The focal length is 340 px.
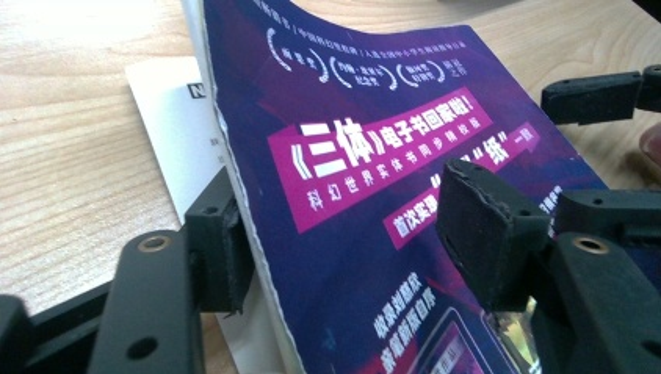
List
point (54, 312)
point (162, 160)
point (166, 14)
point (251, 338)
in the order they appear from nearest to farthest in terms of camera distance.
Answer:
point (54, 312), point (251, 338), point (162, 160), point (166, 14)

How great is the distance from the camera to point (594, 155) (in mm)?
190

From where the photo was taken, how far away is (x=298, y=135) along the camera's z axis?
0.099 metres

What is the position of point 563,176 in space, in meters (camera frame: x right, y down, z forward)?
(0.109, -0.005, 0.159)

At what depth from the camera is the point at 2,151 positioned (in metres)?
0.097

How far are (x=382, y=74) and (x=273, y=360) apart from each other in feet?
0.384

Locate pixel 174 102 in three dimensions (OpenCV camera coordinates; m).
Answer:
(-0.055, -0.030, 0.120)

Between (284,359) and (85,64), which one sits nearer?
(284,359)

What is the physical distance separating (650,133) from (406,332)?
0.637 feet

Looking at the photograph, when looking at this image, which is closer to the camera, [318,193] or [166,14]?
[318,193]

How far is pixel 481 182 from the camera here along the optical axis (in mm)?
84

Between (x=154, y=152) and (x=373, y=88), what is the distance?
0.084m

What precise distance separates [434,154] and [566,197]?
4.5 centimetres

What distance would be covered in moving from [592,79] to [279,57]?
0.158m

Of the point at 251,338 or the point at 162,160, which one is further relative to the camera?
the point at 162,160

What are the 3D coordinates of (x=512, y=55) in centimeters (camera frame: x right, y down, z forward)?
(11.7, -8.5, 21.8)

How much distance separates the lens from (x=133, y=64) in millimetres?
124

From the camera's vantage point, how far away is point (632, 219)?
0.105 metres

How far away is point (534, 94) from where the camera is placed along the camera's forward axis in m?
0.203

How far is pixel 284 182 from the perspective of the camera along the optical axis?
3.48 inches

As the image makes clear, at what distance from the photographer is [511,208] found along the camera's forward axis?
0.235 ft

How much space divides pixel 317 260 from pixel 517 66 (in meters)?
0.200

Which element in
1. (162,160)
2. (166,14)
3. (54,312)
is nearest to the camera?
(54,312)
